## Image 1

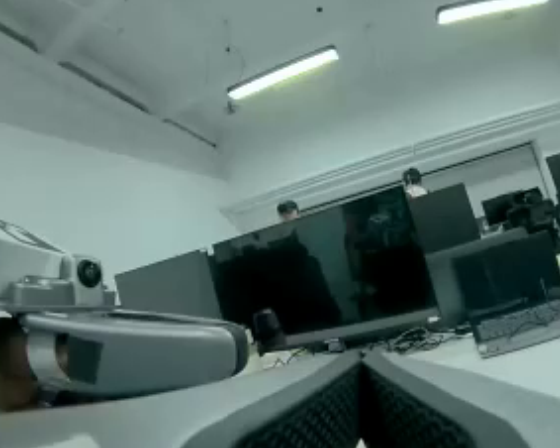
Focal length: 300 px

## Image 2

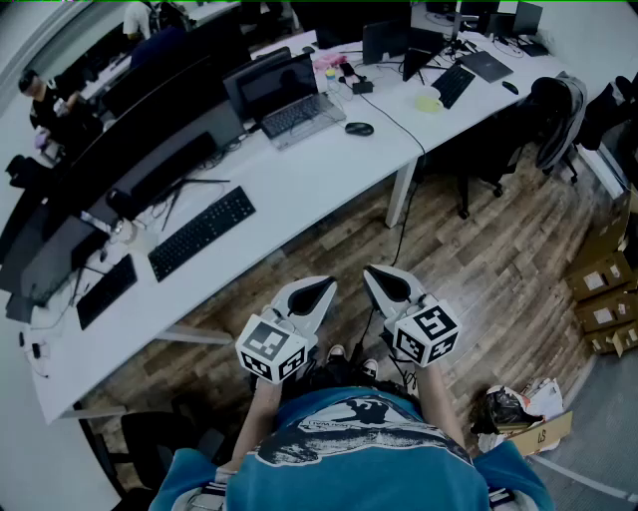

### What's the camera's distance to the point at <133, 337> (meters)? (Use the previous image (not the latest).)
0.12

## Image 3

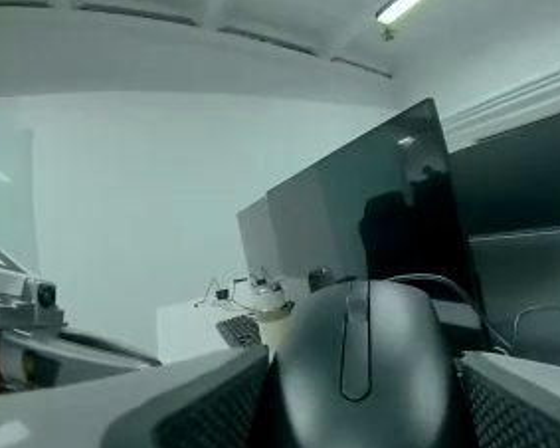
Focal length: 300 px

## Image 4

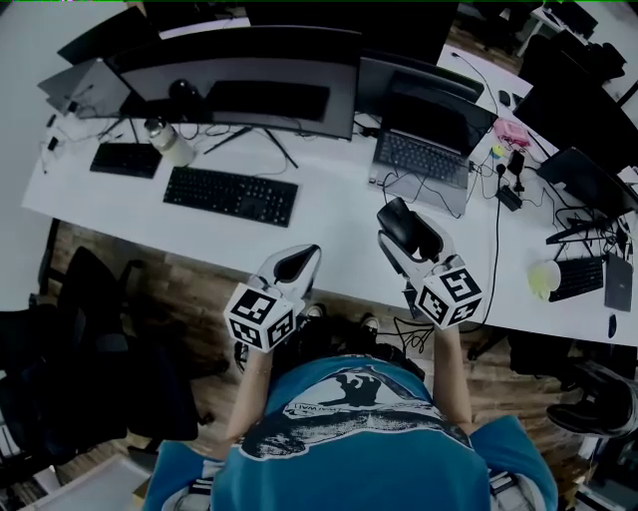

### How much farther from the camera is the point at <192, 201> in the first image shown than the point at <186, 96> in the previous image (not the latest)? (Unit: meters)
1.06

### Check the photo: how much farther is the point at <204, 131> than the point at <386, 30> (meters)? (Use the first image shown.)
1.45

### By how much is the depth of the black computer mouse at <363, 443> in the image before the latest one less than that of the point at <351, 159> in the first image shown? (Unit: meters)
3.44

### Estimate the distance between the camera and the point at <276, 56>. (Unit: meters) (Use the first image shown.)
3.13

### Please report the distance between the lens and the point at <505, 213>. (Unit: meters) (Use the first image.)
2.47

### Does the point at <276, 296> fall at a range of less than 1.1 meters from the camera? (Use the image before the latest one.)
Yes.

